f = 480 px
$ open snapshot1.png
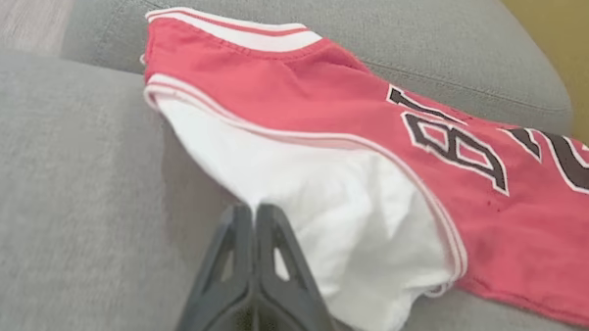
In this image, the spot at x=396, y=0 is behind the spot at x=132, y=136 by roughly 29.5 centimetres.
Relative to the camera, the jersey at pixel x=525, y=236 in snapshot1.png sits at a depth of 25.2 centimetres.
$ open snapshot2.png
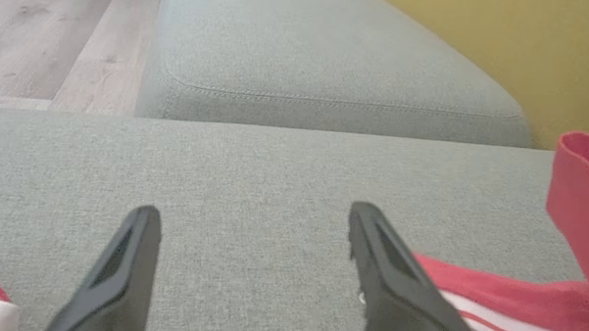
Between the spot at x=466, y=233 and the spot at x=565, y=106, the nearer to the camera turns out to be the spot at x=466, y=233.
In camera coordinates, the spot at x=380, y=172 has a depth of 38.5 centimetres.
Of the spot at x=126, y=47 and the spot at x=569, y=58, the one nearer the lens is the spot at x=569, y=58.
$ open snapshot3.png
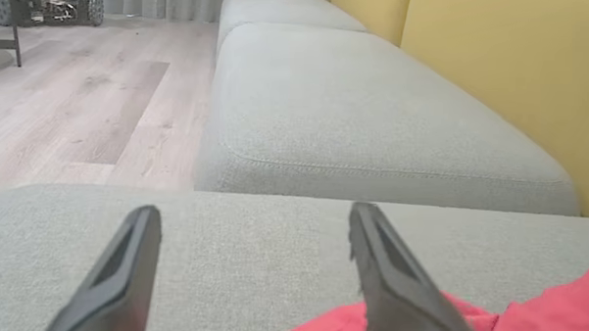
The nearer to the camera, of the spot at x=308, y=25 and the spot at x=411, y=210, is the spot at x=411, y=210.
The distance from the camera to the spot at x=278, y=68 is 101.4 centimetres.
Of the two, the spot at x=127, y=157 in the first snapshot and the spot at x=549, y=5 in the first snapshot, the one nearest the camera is the spot at x=127, y=157 in the first snapshot.
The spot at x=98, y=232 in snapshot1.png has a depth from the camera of 17.5 centimetres.
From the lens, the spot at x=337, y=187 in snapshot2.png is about 35.1 centimetres away.
